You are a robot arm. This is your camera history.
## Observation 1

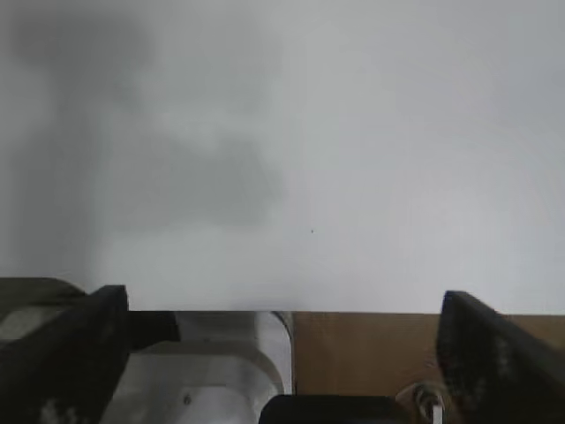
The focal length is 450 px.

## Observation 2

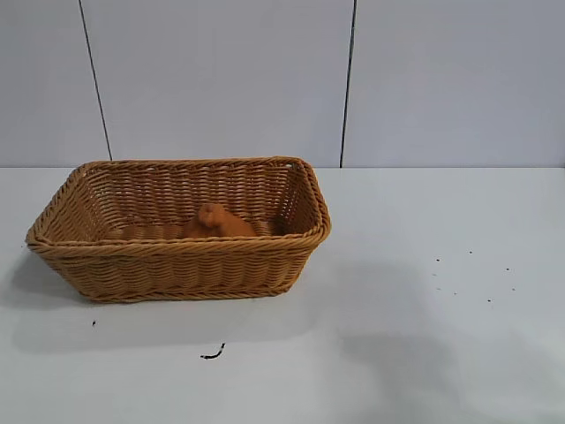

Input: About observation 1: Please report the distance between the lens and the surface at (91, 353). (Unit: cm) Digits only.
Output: 9.9
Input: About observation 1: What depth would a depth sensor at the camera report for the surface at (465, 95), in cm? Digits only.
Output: 34.6
